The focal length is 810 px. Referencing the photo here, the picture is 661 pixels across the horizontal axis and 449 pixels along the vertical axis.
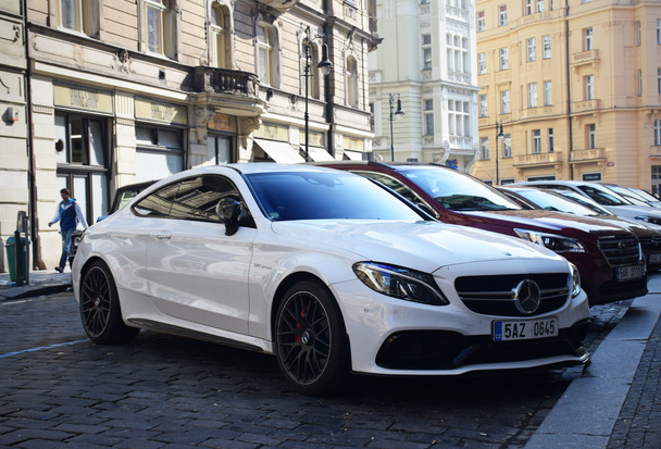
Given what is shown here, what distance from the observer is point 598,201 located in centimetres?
1626

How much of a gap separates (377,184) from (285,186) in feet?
3.26

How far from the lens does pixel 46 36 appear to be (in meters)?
18.7

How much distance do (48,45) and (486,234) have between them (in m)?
15.5

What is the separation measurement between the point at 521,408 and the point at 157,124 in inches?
750

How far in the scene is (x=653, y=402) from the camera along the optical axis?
4731 millimetres

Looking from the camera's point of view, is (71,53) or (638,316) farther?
(71,53)

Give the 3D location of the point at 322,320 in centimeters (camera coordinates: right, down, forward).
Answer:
(-5, 60, 513)

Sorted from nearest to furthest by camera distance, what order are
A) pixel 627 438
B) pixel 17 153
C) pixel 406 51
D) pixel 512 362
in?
pixel 627 438 < pixel 512 362 < pixel 17 153 < pixel 406 51

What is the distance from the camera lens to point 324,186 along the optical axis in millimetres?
6538

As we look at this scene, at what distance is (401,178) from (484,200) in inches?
38.7

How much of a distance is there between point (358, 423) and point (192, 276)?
2.14 meters

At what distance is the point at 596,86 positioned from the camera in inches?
2402

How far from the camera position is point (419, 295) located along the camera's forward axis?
191 inches

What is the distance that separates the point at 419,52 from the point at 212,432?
167 ft

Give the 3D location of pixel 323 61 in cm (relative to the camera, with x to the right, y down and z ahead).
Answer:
(-24, -547, 2731)

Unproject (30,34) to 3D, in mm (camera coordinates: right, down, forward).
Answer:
(-6702, -4258, 18229)

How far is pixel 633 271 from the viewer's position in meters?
8.42

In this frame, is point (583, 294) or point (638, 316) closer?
point (583, 294)

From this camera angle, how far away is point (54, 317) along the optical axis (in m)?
10.1

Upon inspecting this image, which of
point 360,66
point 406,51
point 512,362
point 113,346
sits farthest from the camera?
point 406,51

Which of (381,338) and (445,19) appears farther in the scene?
(445,19)

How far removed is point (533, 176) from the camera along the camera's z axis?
217 feet
